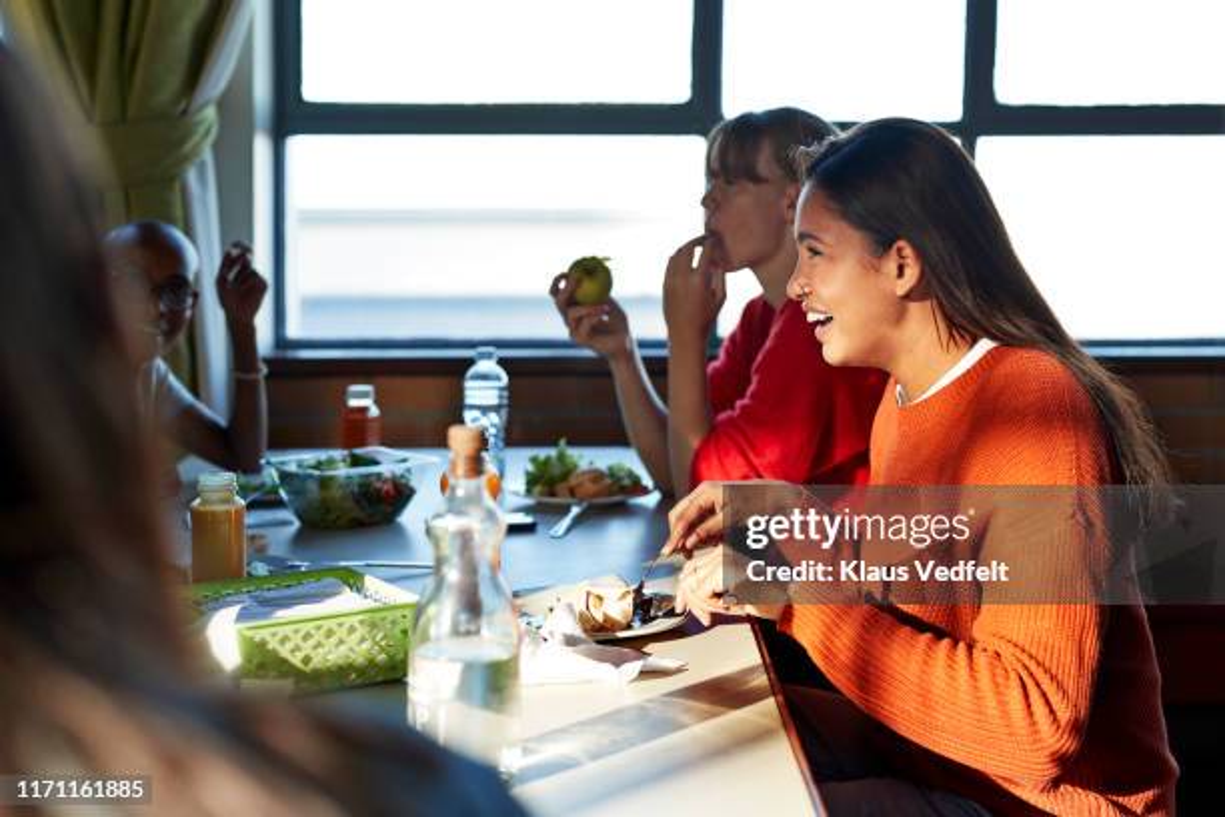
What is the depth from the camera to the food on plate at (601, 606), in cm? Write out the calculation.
Opposite edges: (575, 609), (634, 609)
Actual span across the line of sight ≈ 5.6 cm
Span in the image = 634 − 575 = 59 px
Focal length ≈ 1620 px
Distance from the camera = focal length × actual span / span in the image = 1620 × 5.6 / 59 = 153.8 cm
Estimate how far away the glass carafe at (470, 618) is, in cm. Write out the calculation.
Opposite edges: (479, 428), (459, 752)
Actual span across the line of sight ≈ 21.3 cm
Span in the image = √((479 − 459)² + (752 − 428)²) = 325 px
Distance from the camera = focal length × actual span / span in the image = 1620 × 21.3 / 325 = 106.2 cm
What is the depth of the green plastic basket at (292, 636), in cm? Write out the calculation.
Opposite edges: (201, 631), (417, 605)
Actual span across the line of sight ≈ 18.0 cm
Span in the image = √((417 − 201)² + (631 − 605)²) = 218 px
Distance from the camera = focal length × actual span / span in the image = 1620 × 18.0 / 218 = 133.8 cm
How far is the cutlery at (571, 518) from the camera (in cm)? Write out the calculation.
Opposite edges: (583, 501), (553, 538)
Actual span across the line of sight ≈ 6.6 cm
Span in the image = √((583 − 553)² + (538 − 501)²) = 48 px
Distance from the camera = focal length × actual span / span in the image = 1620 × 6.6 / 48 = 222.8 cm
